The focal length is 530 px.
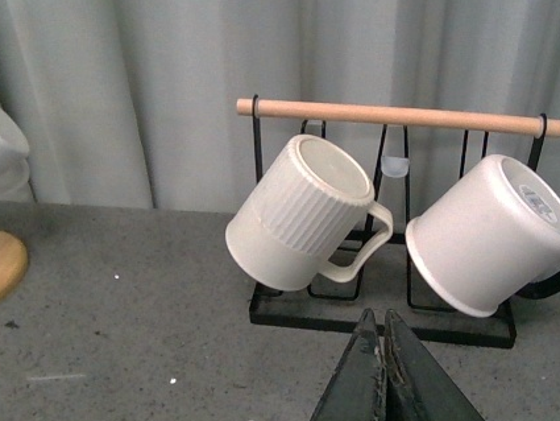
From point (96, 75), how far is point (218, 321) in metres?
0.27

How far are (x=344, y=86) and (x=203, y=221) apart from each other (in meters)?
0.21

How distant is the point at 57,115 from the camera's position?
0.55 metres

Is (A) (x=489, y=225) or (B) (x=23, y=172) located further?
(B) (x=23, y=172)

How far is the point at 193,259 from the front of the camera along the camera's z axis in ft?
1.76

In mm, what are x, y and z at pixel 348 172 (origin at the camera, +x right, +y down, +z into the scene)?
(51, -29, 390)

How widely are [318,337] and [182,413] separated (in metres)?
0.12

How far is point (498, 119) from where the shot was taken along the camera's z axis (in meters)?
0.38

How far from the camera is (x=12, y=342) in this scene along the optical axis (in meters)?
0.46

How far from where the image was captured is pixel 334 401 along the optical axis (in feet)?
0.24

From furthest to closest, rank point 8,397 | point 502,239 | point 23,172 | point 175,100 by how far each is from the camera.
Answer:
1. point 175,100
2. point 23,172
3. point 8,397
4. point 502,239

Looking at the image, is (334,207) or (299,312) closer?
(334,207)

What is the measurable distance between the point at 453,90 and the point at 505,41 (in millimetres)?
75

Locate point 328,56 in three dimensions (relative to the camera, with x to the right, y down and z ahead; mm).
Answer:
(48, -151, 510)

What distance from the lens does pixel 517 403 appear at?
0.38 metres

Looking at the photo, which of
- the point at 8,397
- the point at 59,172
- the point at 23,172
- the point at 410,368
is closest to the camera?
the point at 410,368

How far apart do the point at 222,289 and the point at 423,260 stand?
0.20 metres

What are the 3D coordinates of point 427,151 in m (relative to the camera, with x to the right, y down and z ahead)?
(0.131, -0.053, 0.455)

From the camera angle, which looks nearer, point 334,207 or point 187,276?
point 334,207

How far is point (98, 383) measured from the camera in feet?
1.36

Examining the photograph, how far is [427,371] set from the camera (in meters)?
0.08

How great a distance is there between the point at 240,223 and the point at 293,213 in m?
0.06

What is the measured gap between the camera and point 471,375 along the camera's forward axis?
40.2 centimetres
